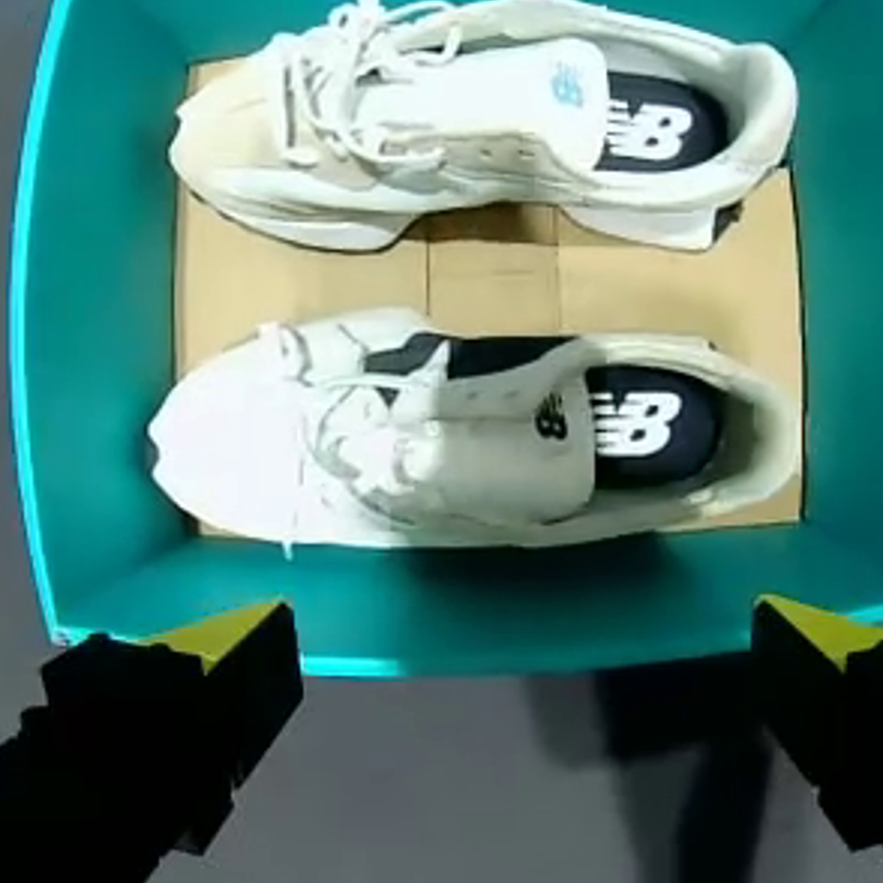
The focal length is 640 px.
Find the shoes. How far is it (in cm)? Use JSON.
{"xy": [452, 424], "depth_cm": 23.6}
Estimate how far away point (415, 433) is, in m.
0.24
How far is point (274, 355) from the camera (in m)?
0.25
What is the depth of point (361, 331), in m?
0.27
